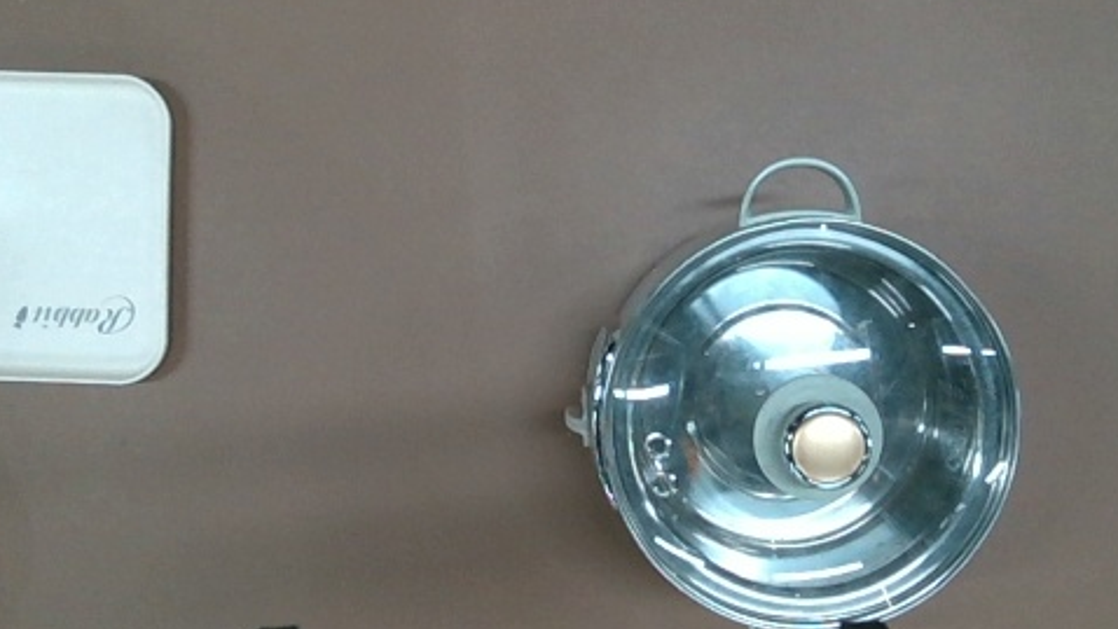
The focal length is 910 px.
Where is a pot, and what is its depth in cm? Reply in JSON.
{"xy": [796, 417], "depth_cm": 48.3}
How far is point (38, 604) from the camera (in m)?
0.665
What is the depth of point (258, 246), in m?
0.652
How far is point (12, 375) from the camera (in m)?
0.649
